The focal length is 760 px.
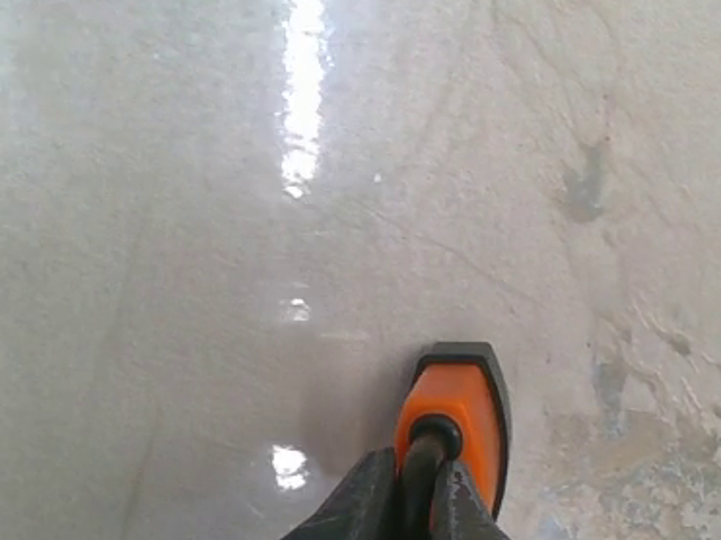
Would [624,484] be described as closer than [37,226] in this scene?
No

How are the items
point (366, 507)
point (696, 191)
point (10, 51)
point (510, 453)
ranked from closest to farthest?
point (366, 507)
point (10, 51)
point (510, 453)
point (696, 191)

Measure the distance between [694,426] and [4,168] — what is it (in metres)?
0.199

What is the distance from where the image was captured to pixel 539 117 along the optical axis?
19.6 centimetres

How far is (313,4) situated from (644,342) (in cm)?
12.9

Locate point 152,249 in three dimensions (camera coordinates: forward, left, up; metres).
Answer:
(0.167, 0.043, 0.004)

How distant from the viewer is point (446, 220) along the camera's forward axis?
19.0cm

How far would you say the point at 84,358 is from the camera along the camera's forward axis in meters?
0.165

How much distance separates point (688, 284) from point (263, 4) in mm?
142

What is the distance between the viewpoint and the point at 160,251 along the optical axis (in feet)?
0.551

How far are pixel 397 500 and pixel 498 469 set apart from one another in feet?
0.164

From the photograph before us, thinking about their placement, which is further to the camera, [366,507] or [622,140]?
[622,140]

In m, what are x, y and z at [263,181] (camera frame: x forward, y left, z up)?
(0.174, 0.021, 0.019)

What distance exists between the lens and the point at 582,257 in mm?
205

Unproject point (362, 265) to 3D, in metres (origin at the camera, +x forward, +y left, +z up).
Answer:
(0.184, -0.001, 0.001)

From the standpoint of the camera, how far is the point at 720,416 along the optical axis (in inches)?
9.04

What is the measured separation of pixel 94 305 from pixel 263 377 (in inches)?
1.54

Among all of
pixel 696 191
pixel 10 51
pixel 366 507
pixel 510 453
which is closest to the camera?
pixel 366 507

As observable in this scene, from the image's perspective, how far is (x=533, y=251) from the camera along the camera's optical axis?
0.200m

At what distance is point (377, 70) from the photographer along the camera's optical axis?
18.1cm

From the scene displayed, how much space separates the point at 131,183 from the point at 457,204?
0.076m

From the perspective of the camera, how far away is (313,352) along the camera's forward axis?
0.181 m

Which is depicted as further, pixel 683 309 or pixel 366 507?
pixel 683 309
